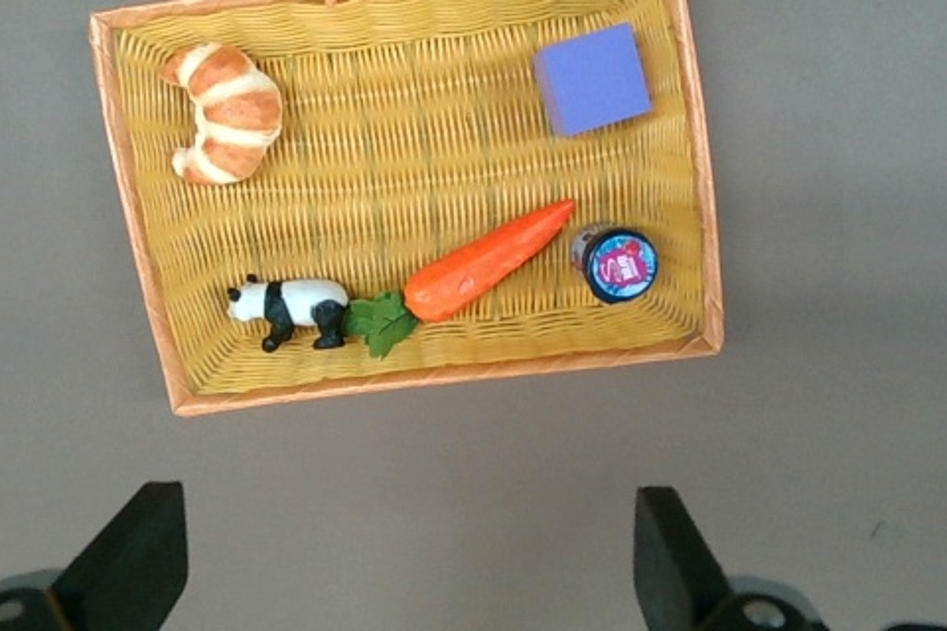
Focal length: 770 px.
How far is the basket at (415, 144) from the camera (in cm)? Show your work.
Physical span ≈ 39.9 cm
Opposite edges: (126, 217), (707, 142)
Apparent span = √((707 − 126)² + (217 − 142)²) = 586 px
Distance = focal length × physical span / apparent span = 770 × 39.9 / 586 = 52.4 cm
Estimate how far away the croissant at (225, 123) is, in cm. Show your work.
Physical span ≈ 9.7 cm
Opposite edges: (215, 44), (233, 183)
Apparent span = √((233 − 215)² + (183 − 44)²) = 140 px
Distance = focal length × physical span / apparent span = 770 × 9.7 / 140 = 53.3 cm
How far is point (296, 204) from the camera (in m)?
0.58
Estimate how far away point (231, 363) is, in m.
0.57
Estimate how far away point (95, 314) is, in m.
0.60
